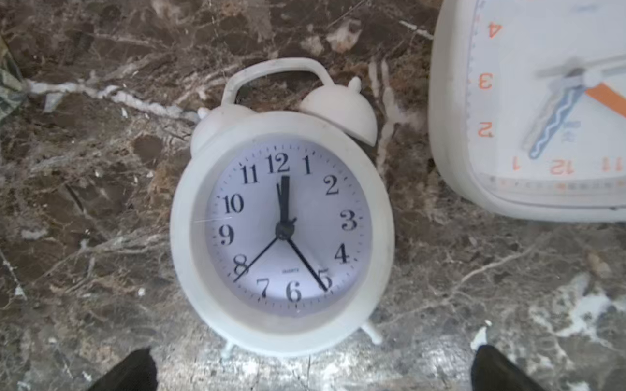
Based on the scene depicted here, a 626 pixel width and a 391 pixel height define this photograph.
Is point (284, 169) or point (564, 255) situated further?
point (564, 255)

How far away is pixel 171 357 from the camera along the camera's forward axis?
17.5 centimetres

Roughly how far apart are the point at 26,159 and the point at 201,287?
13.3 cm

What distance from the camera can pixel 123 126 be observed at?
0.167m

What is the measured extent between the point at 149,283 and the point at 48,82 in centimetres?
11.3

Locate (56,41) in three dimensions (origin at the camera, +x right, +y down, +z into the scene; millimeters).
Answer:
(-135, -76, 167)

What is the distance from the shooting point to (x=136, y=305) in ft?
0.573

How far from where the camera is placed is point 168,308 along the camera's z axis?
0.566 ft

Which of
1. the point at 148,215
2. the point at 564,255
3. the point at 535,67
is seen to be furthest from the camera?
the point at 148,215

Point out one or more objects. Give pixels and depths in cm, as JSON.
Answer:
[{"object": "white twin-bell clock", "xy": [281, 235], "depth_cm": 12.9}, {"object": "square white clock", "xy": [593, 64], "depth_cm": 10.8}]

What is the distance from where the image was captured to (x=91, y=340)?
179 millimetres

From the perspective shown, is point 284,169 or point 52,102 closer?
point 284,169

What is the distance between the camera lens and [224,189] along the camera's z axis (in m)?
0.128

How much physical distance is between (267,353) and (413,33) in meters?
0.142

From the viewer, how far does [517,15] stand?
0.344ft

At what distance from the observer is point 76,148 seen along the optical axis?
0.560 feet

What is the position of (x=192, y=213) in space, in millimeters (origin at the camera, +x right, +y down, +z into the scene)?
(-46, 6, 124)

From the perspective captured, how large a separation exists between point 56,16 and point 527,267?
26.1 cm
